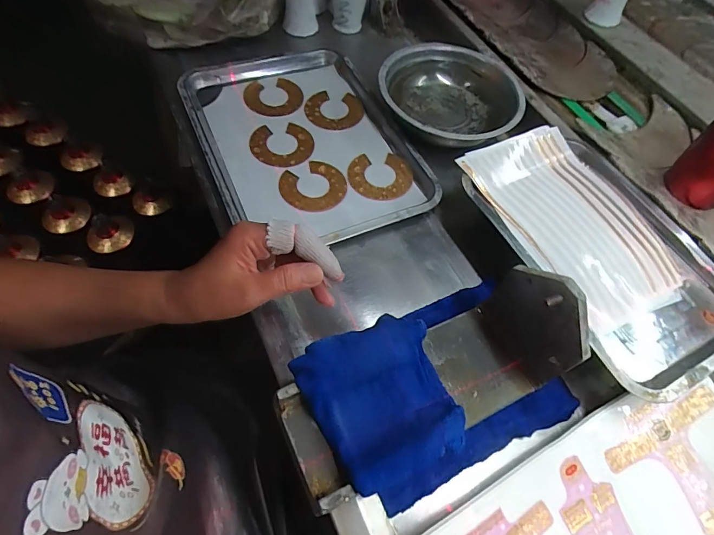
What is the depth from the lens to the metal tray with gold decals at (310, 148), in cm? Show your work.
Edge pixels: (269, 57), (342, 241)
Actual size across the line of sight ≈ 27.1 cm
Size in pixels = √((342 − 269)² + (241 − 57)²) = 198 px
Focal length ≈ 410 px
Depth = focal length × actual size / size in pixels = 410 × 27.1 / 198 = 56.1 cm
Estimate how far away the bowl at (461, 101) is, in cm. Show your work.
Edge pixels: (381, 94), (524, 95)
Actual size across the line of sight ≈ 20.9 cm
Size in pixels = √((524 − 381)² + (95 − 94)²) = 143 px
Depth = focal length × actual size / size in pixels = 410 × 20.9 / 143 = 59.9 cm
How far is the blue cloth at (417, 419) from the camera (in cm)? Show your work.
Edge pixels: (358, 492), (560, 379)
Actual size across the line of sight ≈ 21.7 cm
Size in pixels = √((560 − 358)² + (492 − 379)²) = 231 px
Depth = focal length × actual size / size in pixels = 410 × 21.7 / 231 = 38.5 cm
